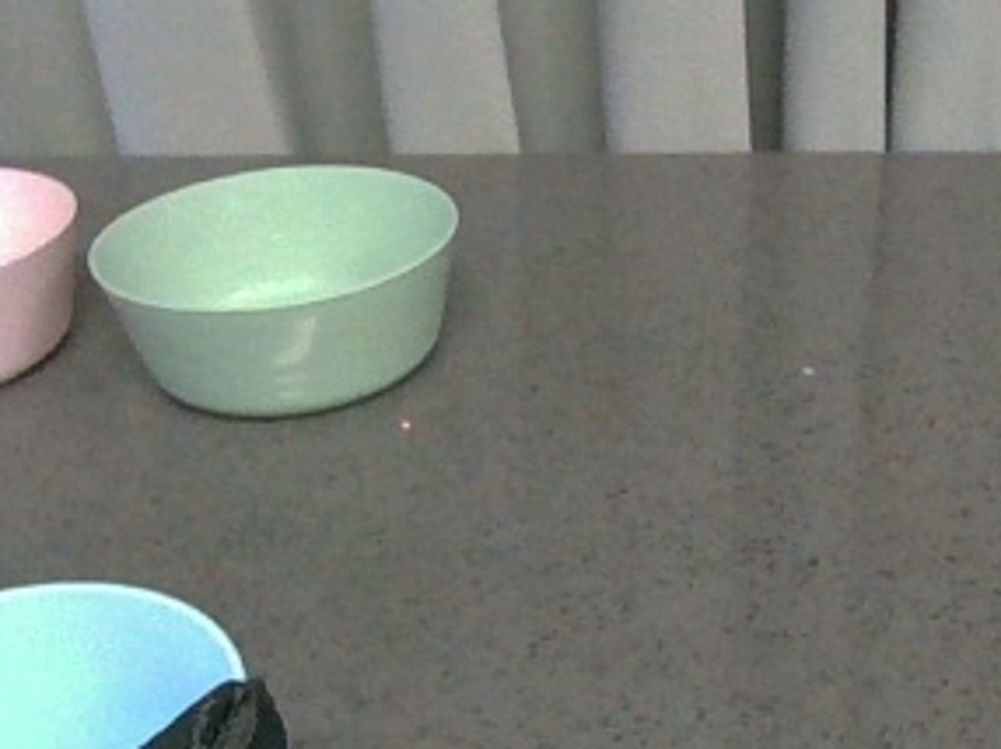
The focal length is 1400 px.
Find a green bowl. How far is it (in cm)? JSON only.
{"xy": [295, 323], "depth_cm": 41.6}
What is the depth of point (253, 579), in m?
0.37
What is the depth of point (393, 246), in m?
0.50
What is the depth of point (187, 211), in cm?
49.1
